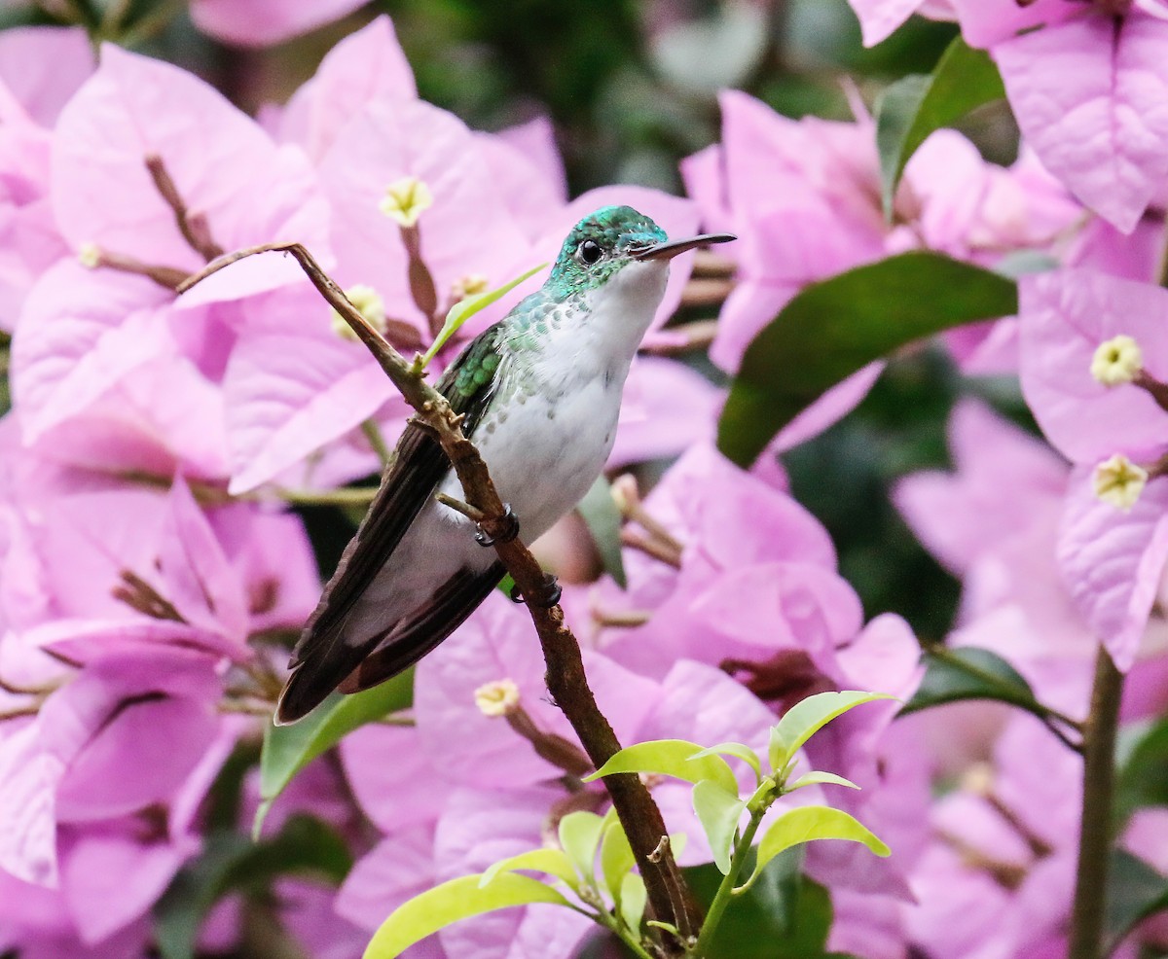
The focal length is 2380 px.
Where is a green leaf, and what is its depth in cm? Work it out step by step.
Location: (849, 337)
Edge pixels: (718, 424), (980, 267)
Apparent size = √((980 − 718)² + (424 − 267)²) = 305 px
Physical size ≈ 5.0 cm
Distance = focal length × physical size / apparent size = 2380 × 5.0 / 305 = 39.0 cm
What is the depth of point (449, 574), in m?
0.34
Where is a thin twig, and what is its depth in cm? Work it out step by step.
Location: (530, 583)
Edge pixels: (297, 244), (694, 933)
Apparent size = √((694 − 297)² + (933 − 244)²) = 795 px
Physical size ≈ 9.3 cm
Distance = focal length × physical size / apparent size = 2380 × 9.3 / 795 = 27.8 cm
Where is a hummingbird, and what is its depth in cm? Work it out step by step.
Location: (521, 448)
Edge pixels: (293, 721), (658, 228)
Apparent size = √((658 − 293)² + (721 − 228)²) = 613 px
Physical size ≈ 8.2 cm
Distance = focal length × physical size / apparent size = 2380 × 8.2 / 613 = 31.8 cm
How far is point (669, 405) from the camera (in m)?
0.44
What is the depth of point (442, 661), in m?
0.35
